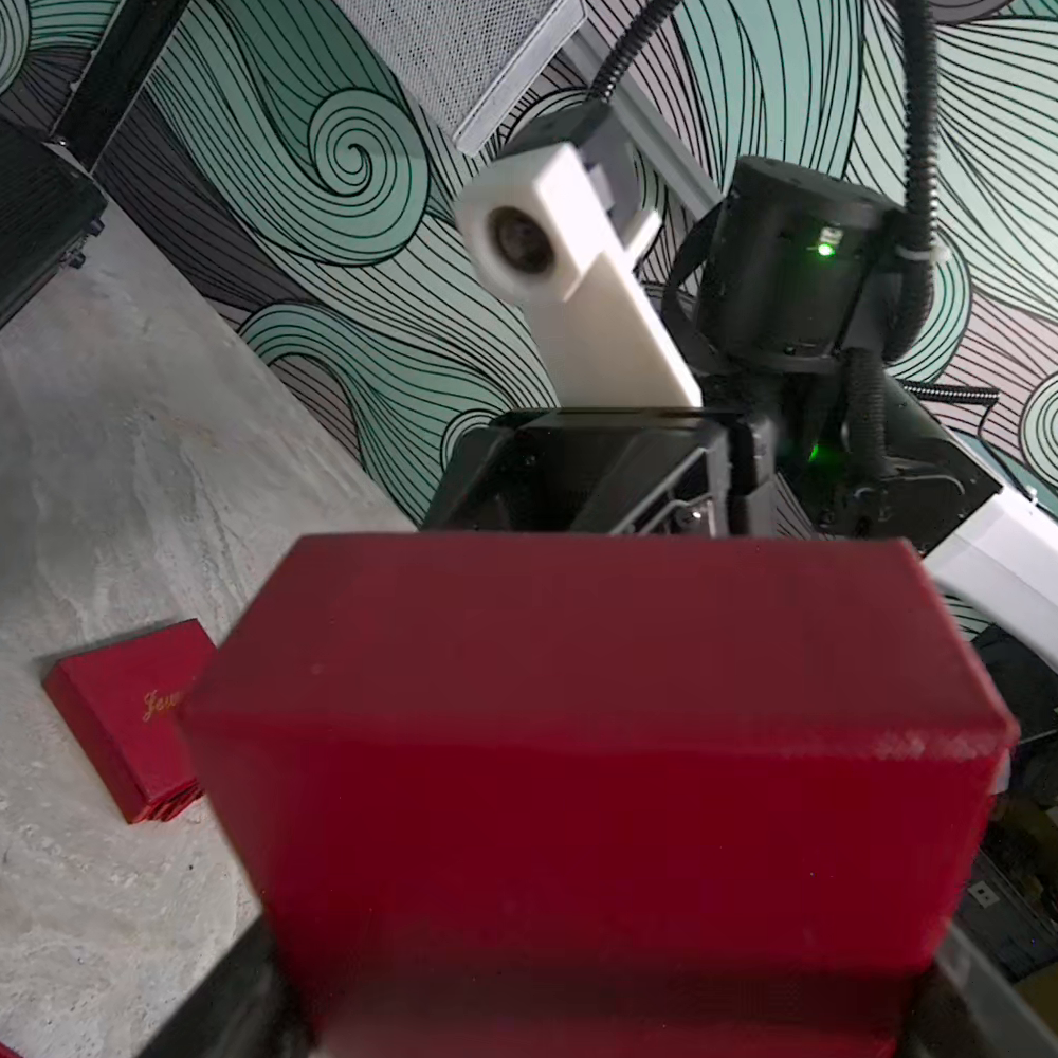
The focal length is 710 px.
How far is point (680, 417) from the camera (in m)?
0.216
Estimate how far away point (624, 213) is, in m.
0.209
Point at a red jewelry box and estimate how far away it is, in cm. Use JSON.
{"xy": [115, 690], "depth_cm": 37.4}
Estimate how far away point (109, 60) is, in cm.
67.5
